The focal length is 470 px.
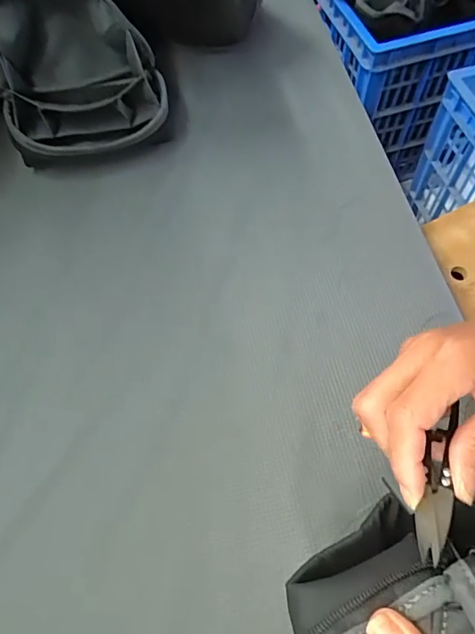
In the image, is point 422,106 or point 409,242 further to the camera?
point 422,106

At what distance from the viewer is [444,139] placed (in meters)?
1.101

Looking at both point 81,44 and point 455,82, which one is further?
point 455,82

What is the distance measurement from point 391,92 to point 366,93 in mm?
66

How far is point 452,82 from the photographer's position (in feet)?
3.318

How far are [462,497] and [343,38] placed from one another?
1.287m

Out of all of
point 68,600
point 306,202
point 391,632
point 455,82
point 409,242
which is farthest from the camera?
point 455,82

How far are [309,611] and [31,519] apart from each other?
0.236 m

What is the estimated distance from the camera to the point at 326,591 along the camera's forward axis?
208mm

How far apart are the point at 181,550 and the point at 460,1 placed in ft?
4.051

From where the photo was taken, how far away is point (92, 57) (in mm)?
529

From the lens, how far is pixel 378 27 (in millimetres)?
1039

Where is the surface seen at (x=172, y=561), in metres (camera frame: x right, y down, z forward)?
(-0.048, 0.180, 0.341)

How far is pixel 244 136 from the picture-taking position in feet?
1.775

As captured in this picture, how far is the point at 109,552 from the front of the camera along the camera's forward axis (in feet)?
1.122

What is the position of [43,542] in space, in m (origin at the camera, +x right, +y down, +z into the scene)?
(-0.142, 0.164, 0.340)

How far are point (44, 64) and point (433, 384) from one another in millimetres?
528

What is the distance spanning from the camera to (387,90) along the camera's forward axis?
1.168 metres

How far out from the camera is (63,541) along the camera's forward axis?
34.2 cm

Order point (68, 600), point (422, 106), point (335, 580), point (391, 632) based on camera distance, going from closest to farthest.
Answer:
point (391, 632)
point (335, 580)
point (68, 600)
point (422, 106)

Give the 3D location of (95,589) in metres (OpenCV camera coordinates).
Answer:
(-0.100, 0.192, 0.328)

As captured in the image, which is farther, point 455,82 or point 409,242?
point 455,82

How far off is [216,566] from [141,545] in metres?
0.058
